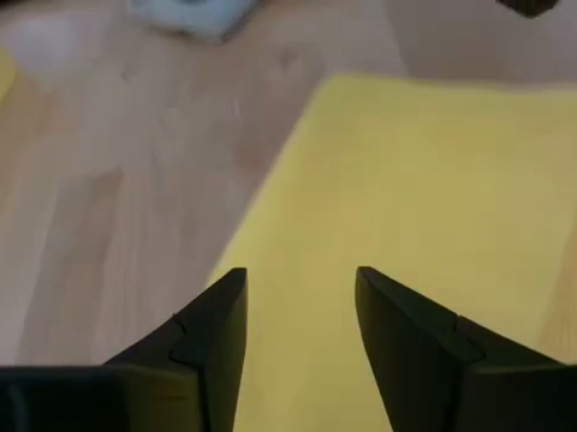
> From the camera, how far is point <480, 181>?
0.187 meters
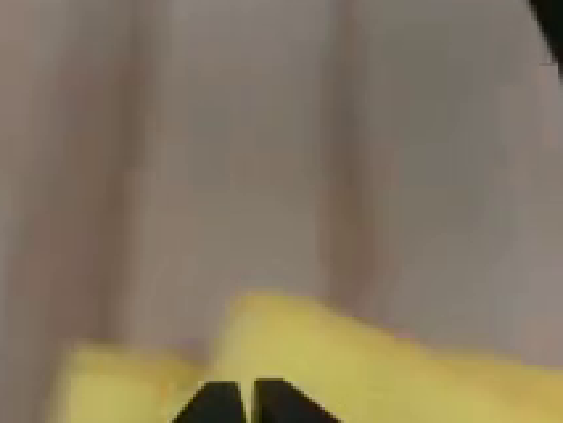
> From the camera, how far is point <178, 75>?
0.188 meters
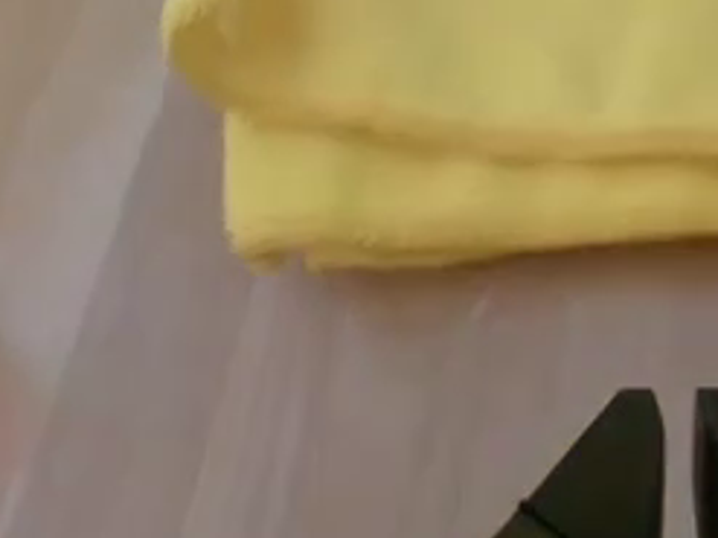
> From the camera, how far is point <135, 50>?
0.275 meters
